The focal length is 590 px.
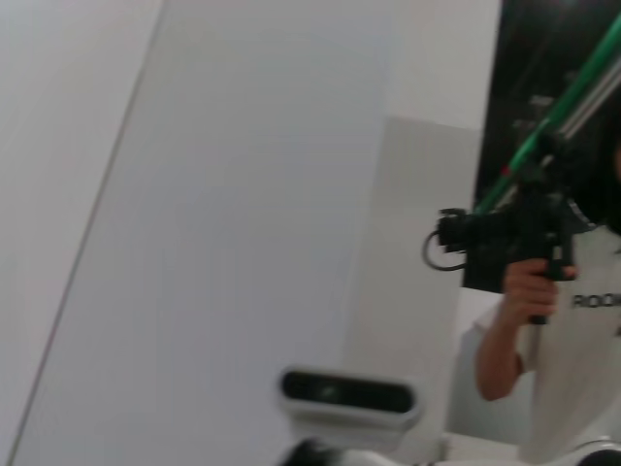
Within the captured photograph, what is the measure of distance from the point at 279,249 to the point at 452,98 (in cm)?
124.1

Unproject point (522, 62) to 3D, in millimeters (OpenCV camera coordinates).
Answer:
(1327, -1053, 3625)

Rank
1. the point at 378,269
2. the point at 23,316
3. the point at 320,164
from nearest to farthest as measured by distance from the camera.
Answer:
the point at 23,316 → the point at 320,164 → the point at 378,269

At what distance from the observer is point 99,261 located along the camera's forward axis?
2.650 feet

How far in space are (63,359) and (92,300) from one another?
0.271ft

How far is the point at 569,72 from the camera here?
357.6 cm

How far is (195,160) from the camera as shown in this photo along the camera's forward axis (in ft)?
2.838

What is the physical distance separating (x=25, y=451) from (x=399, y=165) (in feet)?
4.364

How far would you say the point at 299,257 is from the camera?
0.838 m

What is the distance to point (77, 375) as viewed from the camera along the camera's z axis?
76.6 cm

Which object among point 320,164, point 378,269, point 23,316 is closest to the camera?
point 23,316

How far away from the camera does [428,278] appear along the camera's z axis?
5.566 feet

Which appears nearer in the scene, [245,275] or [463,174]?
[245,275]

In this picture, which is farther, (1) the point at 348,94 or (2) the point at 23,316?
(1) the point at 348,94

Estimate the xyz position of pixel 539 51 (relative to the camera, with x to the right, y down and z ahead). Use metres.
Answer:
(1.388, -1.087, 3.526)

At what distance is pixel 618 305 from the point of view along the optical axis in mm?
924

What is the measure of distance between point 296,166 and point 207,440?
39.9cm

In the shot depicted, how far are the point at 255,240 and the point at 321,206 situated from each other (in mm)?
110

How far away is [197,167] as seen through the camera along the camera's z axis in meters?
0.862

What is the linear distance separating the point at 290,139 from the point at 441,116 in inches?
42.97

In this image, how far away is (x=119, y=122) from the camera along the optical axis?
85.6 centimetres

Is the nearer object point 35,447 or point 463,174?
point 35,447

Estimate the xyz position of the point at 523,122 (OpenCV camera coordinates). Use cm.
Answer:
(146.6, -75.5, 398.1)
